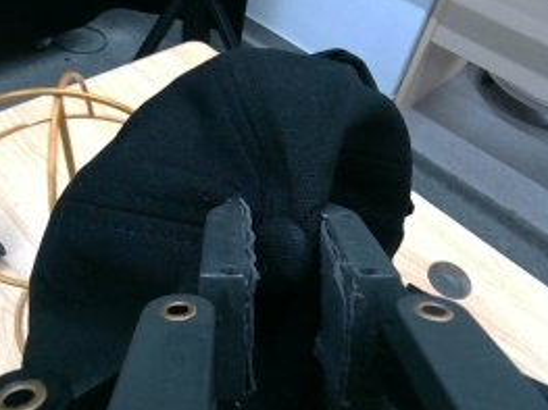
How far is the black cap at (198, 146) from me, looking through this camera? About 12.8 cm.
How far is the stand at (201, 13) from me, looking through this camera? About 157.3 cm.
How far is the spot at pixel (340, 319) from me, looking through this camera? About 8.4 cm.
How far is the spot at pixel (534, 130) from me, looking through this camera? About 180.1 cm.
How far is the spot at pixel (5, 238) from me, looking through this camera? About 46.0 cm.
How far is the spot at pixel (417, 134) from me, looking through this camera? About 167.3 cm.
